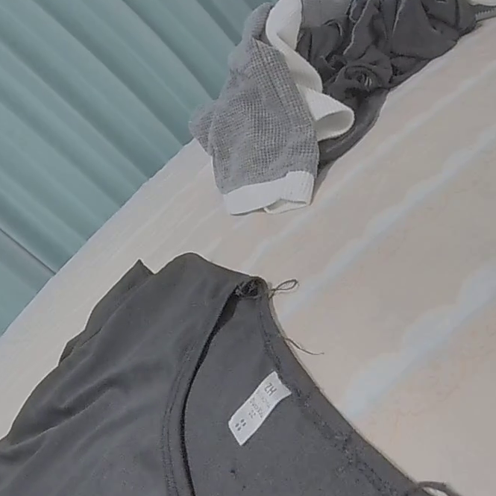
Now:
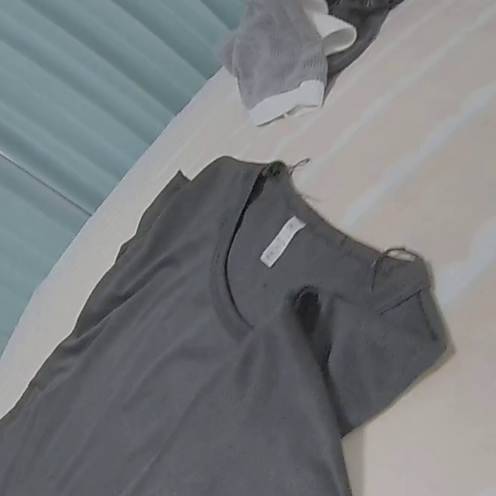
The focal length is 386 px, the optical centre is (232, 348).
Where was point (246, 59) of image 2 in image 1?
[224, 137]
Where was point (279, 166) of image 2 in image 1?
[257, 284]
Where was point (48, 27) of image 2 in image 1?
[29, 77]
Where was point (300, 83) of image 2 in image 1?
[286, 173]
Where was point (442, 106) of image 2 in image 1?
[481, 236]
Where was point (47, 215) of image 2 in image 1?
[10, 270]
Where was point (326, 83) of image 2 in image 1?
[316, 175]
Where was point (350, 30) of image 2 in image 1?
[347, 113]
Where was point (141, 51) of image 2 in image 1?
[120, 111]
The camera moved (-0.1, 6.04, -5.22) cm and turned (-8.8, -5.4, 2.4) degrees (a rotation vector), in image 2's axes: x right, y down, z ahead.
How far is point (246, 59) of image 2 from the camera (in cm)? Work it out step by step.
In image 1: (224, 137)
Lens distortion: too large to triangulate
Estimated depth ≈ 34.3 cm
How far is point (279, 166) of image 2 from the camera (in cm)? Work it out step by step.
In image 1: (257, 284)
Lens distortion: too large to triangulate
Estimated depth ≈ 26.8 cm
